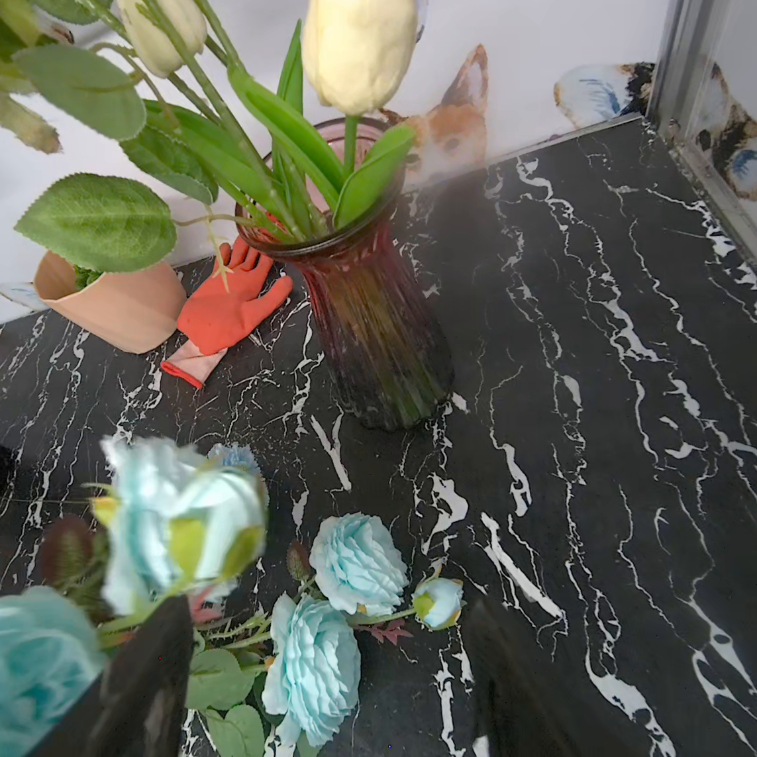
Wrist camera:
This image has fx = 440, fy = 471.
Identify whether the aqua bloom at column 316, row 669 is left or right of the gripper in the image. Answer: Left.
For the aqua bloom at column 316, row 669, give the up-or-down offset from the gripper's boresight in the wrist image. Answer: 181 millimetres down.
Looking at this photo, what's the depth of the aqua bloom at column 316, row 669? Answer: 264 millimetres.
